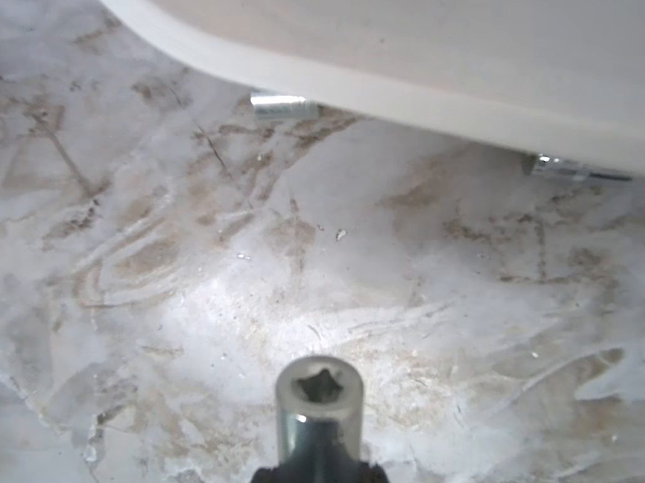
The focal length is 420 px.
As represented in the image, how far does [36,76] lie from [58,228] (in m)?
0.05

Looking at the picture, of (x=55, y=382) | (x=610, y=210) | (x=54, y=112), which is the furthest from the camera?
(x=55, y=382)

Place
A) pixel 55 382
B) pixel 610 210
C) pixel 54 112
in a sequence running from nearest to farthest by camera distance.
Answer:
1. pixel 610 210
2. pixel 54 112
3. pixel 55 382

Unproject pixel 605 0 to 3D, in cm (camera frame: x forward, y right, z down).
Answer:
(11.3, 7.5, -5.9)

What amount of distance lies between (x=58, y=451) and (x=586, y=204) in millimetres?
236

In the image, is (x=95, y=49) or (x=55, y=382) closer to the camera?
(x=95, y=49)

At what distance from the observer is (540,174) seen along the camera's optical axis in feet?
0.42

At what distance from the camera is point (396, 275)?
0.14 m

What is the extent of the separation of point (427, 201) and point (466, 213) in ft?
0.04

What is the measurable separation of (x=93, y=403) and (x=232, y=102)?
137mm

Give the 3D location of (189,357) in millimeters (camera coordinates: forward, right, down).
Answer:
(169, -53, 44)

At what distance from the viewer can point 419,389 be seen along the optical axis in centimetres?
15.5

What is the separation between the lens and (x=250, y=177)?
0.14 m

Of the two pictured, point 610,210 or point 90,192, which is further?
point 90,192

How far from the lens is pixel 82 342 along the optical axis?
17.6 cm

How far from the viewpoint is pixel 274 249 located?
0.15 meters

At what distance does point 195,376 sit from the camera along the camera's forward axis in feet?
0.56

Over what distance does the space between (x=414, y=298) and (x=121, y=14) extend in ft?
0.37

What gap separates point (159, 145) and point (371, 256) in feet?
0.27

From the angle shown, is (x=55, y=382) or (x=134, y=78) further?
(x=55, y=382)

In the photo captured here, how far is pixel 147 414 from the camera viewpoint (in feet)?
0.59

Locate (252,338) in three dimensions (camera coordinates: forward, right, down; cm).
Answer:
(16.1, -2.7, 3.5)

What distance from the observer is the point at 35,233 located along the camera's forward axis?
0.544 feet
